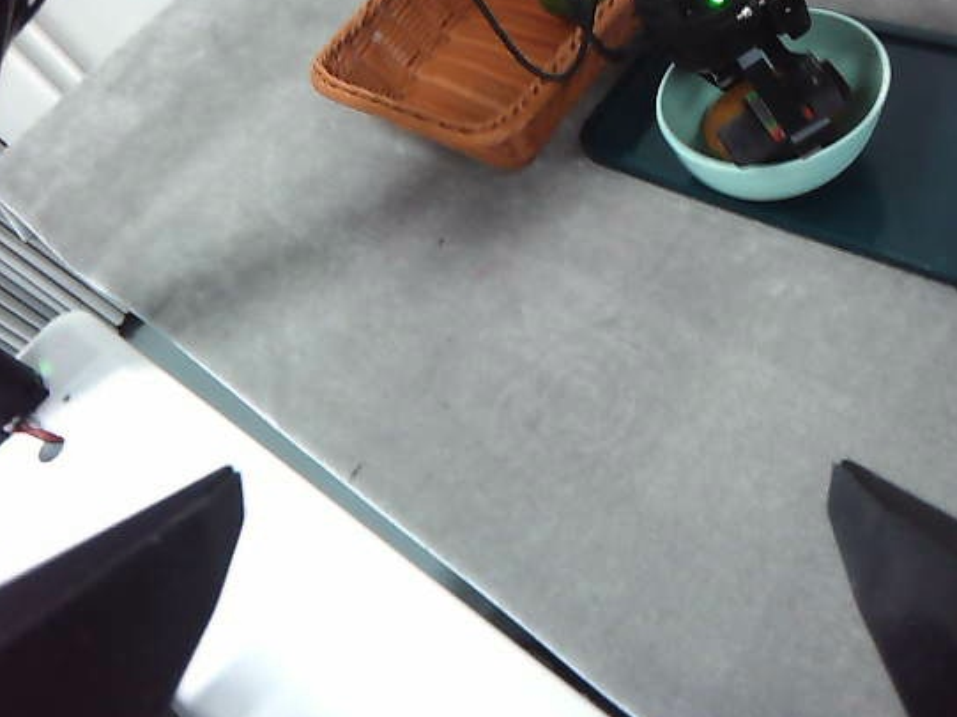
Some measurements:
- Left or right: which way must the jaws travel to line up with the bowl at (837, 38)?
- That's right.
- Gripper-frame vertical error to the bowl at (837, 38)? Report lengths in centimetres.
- Go 4.5cm up.
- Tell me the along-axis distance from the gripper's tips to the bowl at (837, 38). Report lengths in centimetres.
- Around 36.3cm to go.
